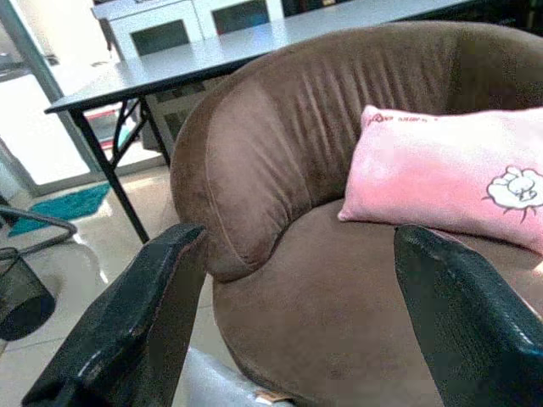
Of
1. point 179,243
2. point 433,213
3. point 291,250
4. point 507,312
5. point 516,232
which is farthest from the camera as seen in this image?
point 291,250

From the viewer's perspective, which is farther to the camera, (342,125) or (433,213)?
(342,125)

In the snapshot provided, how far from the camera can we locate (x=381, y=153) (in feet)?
2.190

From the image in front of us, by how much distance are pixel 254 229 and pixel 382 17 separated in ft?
2.275

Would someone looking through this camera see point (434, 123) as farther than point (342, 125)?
No

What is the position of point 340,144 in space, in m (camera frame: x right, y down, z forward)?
(0.151, -0.135, 0.785)

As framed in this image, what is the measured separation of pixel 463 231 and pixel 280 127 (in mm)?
413

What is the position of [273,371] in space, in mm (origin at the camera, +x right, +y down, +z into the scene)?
(0, 261, 538)

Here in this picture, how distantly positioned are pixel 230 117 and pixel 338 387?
515 mm

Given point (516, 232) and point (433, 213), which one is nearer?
point (516, 232)

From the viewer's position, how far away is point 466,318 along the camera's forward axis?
6.6 cm

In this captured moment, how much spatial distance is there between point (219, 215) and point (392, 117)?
0.397m

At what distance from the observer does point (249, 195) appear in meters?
0.674

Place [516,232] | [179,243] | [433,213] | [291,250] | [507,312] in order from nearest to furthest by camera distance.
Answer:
[507,312] < [179,243] < [516,232] < [433,213] < [291,250]

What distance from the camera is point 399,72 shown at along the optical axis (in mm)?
760

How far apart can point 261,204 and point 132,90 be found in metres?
0.510

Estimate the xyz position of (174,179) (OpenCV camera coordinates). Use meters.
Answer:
(-0.182, -0.046, 0.635)

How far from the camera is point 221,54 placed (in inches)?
40.00

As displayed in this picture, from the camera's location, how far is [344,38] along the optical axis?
789 mm

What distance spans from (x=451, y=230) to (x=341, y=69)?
0.418 metres

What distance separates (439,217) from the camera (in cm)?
61.1

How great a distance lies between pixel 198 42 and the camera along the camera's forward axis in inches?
52.72

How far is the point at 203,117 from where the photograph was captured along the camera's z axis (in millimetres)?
693
